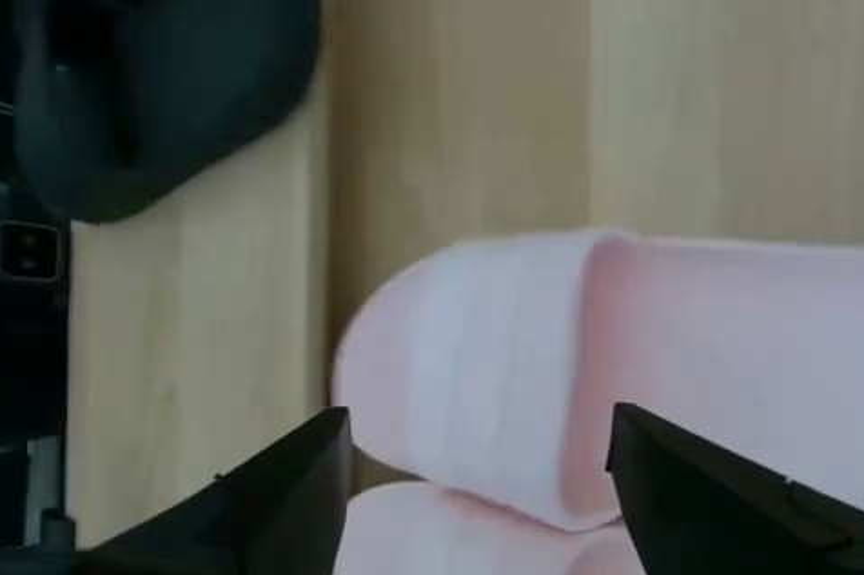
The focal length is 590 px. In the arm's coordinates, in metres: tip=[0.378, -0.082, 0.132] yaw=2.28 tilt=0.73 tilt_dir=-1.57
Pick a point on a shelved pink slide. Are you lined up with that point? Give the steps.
Shelved pink slide: pixel (812, 352)
Where the gripper would land if lowered vertically: (654, 406)
Error right in the image: about 0.053 m
Error up in the image: about 0.018 m
Image right, in the arm's axes = (cos(yaw), sin(yaw)) = (cos(2.28), sin(2.28)) = (-0.651, 0.759)
Image up, in the arm's axes = (-sin(yaw), cos(yaw)) = (-0.759, -0.651)
Move = error right * image right + error up * image up = 0.053 * (-0.651, 0.759) + 0.018 * (-0.759, -0.651) = (-0.048, 0.029) m
New position = tip + move = (0.378, -0.082) + (-0.048, 0.029) = (0.330, -0.053) m
Distance to move = sqrt((-0.048)^2 + 0.029^2) = 0.056 m
Lined up (within 0.02 m)? 0.056 >= 0.02, so no
